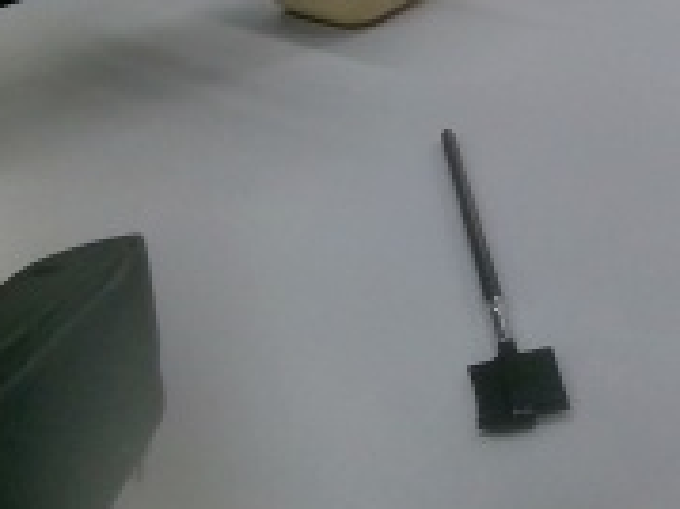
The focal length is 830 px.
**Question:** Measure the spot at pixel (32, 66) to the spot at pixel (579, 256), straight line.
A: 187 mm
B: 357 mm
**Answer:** B: 357 mm

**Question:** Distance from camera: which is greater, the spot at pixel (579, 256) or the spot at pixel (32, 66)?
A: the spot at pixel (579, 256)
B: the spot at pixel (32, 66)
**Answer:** B: the spot at pixel (32, 66)

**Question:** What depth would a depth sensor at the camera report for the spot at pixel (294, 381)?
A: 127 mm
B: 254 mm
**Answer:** B: 254 mm

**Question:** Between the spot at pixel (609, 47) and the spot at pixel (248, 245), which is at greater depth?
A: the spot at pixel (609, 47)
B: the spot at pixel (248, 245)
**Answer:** A: the spot at pixel (609, 47)

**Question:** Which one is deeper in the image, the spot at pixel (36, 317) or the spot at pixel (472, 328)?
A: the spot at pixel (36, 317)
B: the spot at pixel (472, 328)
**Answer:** B: the spot at pixel (472, 328)

